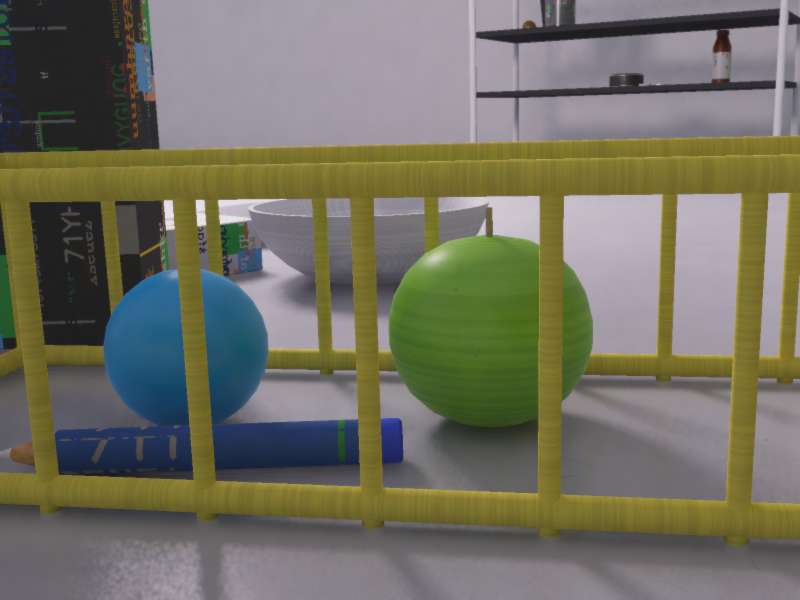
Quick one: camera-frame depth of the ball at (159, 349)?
about 28.8cm
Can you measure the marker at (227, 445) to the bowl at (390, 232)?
about 27.5cm
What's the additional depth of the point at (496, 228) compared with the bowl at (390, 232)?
about 32.2cm
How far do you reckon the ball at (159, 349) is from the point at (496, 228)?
about 59.5cm
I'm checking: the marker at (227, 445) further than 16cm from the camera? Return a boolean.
true
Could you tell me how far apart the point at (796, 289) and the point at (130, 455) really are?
about 25.1cm
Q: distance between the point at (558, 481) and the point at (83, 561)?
about 12.1cm
